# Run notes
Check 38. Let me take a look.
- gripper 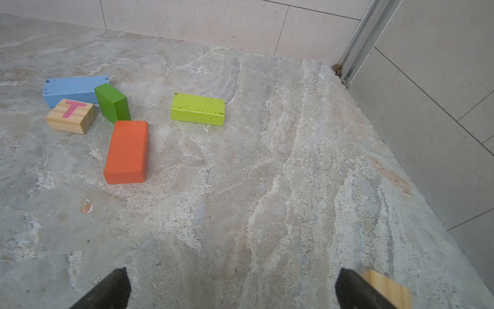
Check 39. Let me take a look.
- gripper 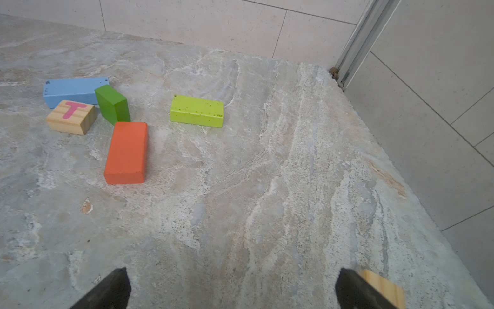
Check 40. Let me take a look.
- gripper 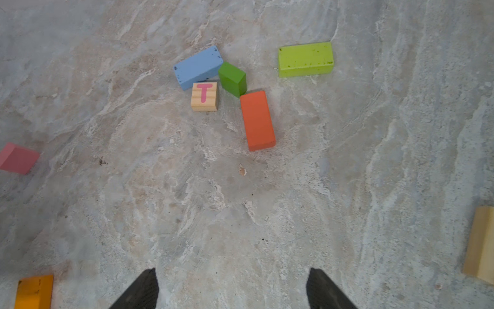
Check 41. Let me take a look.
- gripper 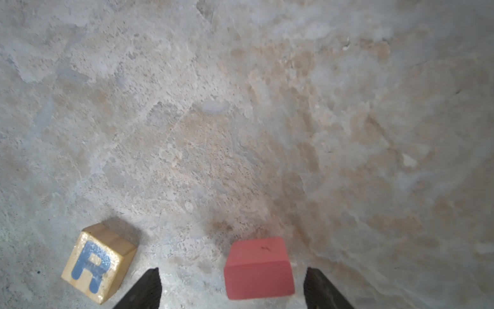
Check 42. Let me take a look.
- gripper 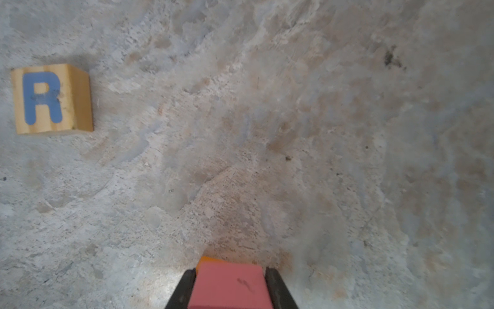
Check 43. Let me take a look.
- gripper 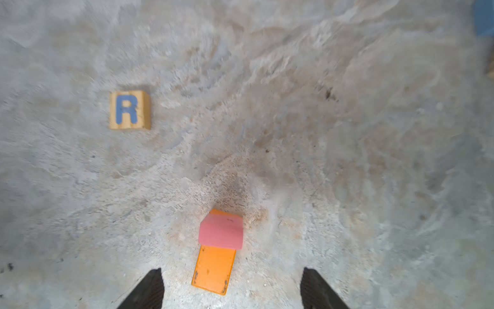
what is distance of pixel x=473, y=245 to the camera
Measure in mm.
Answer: 190 millimeters
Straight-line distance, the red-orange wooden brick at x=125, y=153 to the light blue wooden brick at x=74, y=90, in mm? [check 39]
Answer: 107 millimeters
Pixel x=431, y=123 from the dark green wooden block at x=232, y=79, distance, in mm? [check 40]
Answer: 217 millimeters
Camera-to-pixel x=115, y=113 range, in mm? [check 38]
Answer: 204 millimeters
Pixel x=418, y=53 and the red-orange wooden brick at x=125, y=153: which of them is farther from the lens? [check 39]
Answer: pixel x=418, y=53
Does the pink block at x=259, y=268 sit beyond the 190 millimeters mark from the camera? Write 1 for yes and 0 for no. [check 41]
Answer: 0
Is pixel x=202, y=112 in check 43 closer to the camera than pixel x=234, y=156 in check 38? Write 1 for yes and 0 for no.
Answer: 1
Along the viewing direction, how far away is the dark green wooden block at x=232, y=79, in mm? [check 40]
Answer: 241 millimeters
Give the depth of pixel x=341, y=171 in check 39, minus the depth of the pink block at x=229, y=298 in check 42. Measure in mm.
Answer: 190 millimeters
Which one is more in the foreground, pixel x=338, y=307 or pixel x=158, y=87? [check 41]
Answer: pixel x=338, y=307
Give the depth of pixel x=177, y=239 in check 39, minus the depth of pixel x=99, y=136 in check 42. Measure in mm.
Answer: 51 millimeters
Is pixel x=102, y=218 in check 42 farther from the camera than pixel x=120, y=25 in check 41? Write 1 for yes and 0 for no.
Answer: 0
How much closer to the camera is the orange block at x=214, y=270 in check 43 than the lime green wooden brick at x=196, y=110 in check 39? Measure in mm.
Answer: 77 millimeters
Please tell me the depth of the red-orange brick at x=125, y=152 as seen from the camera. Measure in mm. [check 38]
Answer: 181 millimeters
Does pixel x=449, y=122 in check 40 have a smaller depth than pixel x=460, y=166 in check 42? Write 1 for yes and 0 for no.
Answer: 0
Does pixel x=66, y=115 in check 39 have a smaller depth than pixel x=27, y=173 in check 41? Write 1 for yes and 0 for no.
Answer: 0
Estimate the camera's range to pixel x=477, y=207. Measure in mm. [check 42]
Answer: 120 millimeters
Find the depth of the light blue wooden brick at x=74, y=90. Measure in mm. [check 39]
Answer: 218 millimeters
